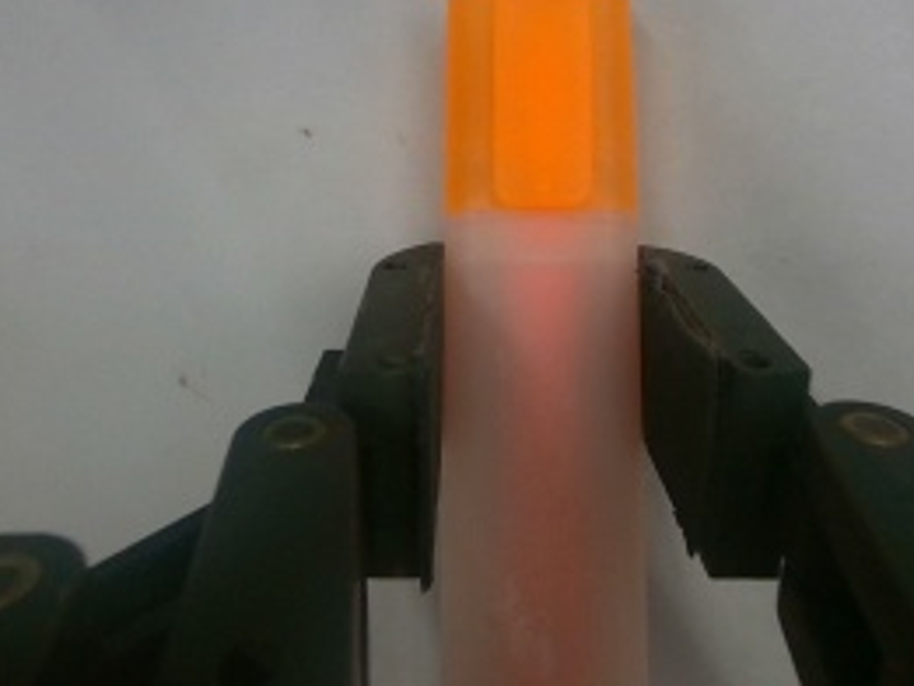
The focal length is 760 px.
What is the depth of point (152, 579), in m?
0.063
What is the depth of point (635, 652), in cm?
8.4
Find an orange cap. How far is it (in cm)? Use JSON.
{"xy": [541, 120], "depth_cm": 9.1}
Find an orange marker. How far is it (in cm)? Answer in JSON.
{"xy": [541, 554], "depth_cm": 8.3}
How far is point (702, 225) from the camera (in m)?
0.113
